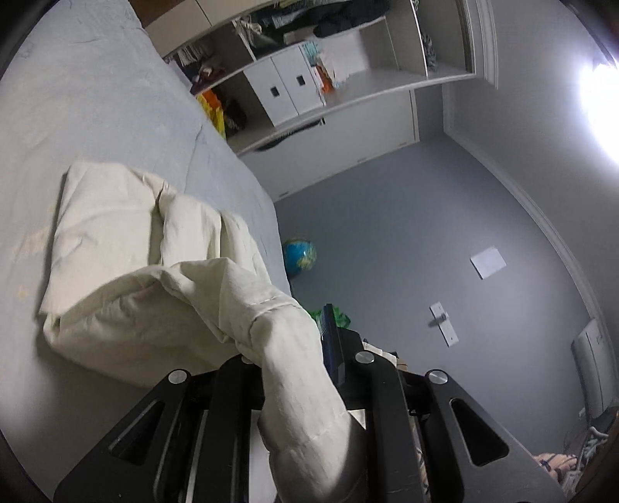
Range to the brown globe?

not in frame

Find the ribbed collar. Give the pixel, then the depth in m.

not found

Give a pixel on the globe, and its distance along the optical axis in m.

(300, 255), 1.92 m

